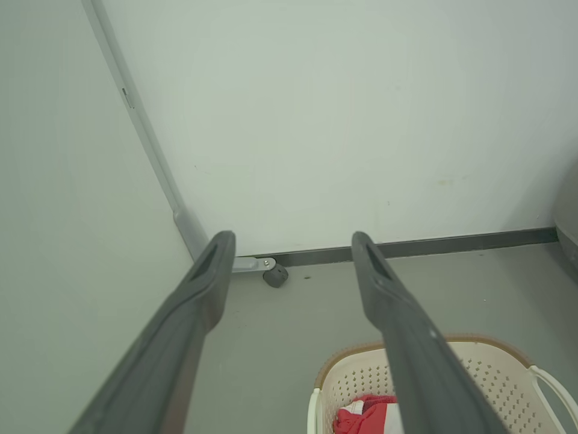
the depth at the basket at pixel (483, 368)?
(A) 408 mm
(B) 187 mm
(A)
So which is further, the spot at (359, 198) or the spot at (283, 41)?
(A) the spot at (359, 198)
(B) the spot at (283, 41)
(A)
From this vantage point, how far off is the spot at (105, 243)?
(A) 1649 mm
(B) 463 mm
(C) 1080 mm
(D) 707 mm
(B)
